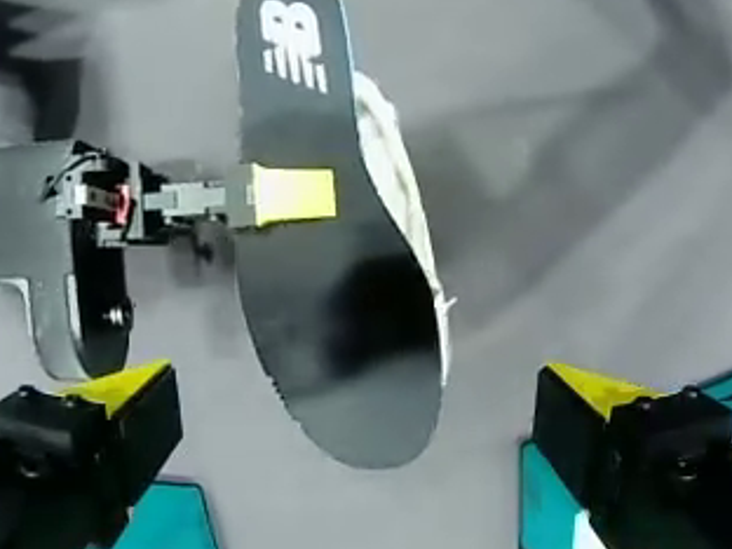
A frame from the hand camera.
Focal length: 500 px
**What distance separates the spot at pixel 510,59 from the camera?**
roughly 44.2 centimeters

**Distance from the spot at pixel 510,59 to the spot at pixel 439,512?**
roughly 46.6 centimeters

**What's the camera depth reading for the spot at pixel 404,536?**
roughly 47.5 centimeters

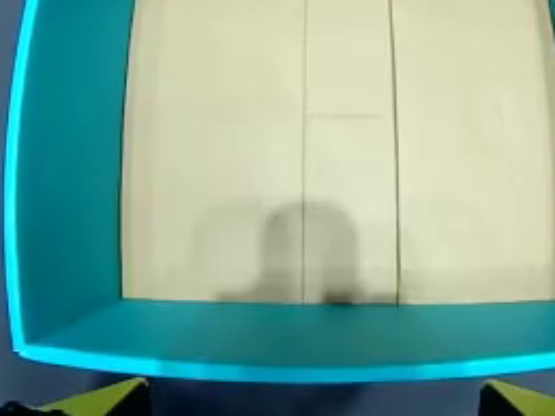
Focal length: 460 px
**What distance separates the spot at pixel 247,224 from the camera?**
roughly 32.9 centimeters

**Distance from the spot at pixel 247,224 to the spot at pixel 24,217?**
roughly 16.1 centimeters

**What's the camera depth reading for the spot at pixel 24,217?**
roughly 21.6 centimeters

